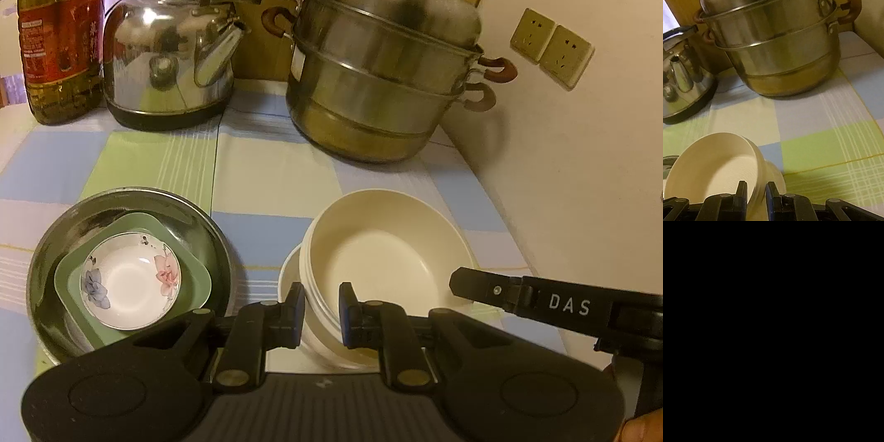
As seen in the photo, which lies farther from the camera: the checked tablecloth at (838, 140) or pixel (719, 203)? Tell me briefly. It's the checked tablecloth at (838, 140).
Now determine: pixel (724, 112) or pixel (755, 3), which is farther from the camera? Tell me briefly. Pixel (724, 112) is the more distant one.
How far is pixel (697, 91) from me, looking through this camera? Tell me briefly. Maybe 0.513 m.
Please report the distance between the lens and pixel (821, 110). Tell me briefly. Around 0.392 m.
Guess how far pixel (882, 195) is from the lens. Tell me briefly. Approximately 0.236 m.
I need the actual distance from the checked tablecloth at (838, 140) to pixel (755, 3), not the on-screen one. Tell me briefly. Looks like 0.264 m.
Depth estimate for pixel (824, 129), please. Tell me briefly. 0.356 m, roughly.
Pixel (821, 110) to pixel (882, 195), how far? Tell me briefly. 0.202 m or so.
